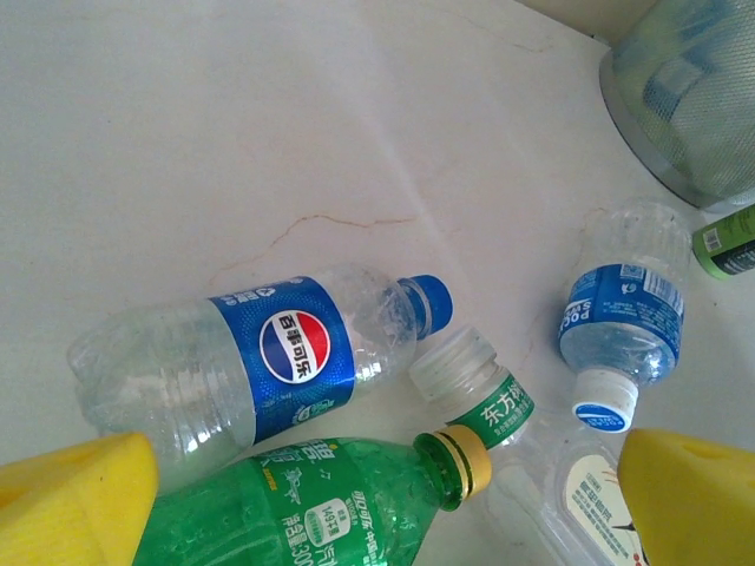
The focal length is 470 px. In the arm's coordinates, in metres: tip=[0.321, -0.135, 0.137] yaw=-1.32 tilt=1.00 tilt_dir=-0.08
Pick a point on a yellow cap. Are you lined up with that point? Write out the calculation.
Yellow cap: at (467, 451)
Where the gripper would land if lowered vertically: (290, 477)
Offset right in the image ~ 0.078 m
Offset up in the image ~ 0.013 m
Image right, in the arm's axes = (cos(yaw), sin(yaw)) = (cos(-1.32), sin(-1.32)) = (0.248, -0.969)
Image up, in the arm's axes = (-sin(yaw), cos(yaw)) = (0.969, 0.248)
Move = offset right * image right + offset up * image up = 0.078 * (0.248, -0.969) + 0.013 * (0.969, 0.248) = (0.032, -0.072) m
Target = tip + move = (0.321, -0.135) + (0.032, -0.072) = (0.353, -0.207) m
Length of the move = sqrt(0.032**2 + (-0.072)**2) = 0.079 m
Lined up (within 0.02 m)? 0.079 >= 0.02, so no
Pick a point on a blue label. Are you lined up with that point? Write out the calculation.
Blue label: at (287, 327)
Where the gripper would land if lowered vertically: (290, 477)
Offset right in the image ~ -0.006 m
Offset up in the image ~ 0.049 m
Image right, in the arm's axes = (cos(yaw), sin(yaw)) = (cos(-1.32), sin(-1.32)) = (0.248, -0.969)
Image up, in the arm's axes = (-sin(yaw), cos(yaw)) = (0.969, 0.248)
Move = offset right * image right + offset up * image up = -0.006 * (0.248, -0.969) + 0.049 * (0.969, 0.248) = (0.046, 0.018) m
Target = tip + move = (0.321, -0.135) + (0.046, 0.018) = (0.367, -0.117) m
Length of the move = sqrt(0.046**2 + 0.018**2) = 0.049 m
Lined up (within 0.02 m)? 0.049 >= 0.02, so no
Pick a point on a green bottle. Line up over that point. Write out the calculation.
Green bottle: at (345, 501)
Where the gripper would land if lowered vertically: (290, 477)
Offset right in the image ~ 0.017 m
Offset up in the image ~ -0.007 m
Image right, in the arm's axes = (cos(yaw), sin(yaw)) = (cos(-1.32), sin(-1.32)) = (0.248, -0.969)
Image up, in the arm's axes = (-sin(yaw), cos(yaw)) = (0.969, 0.248)
Move = offset right * image right + offset up * image up = 0.017 * (0.248, -0.969) + (-0.007) * (0.969, 0.248) = (-0.003, -0.018) m
Target = tip + move = (0.321, -0.135) + (-0.003, -0.018) = (0.318, -0.153) m
Length of the move = sqrt((-0.003)**2 + (-0.018)**2) = 0.018 m
Already lined up (within 0.02 m)? 0.018 < 0.02, so yes
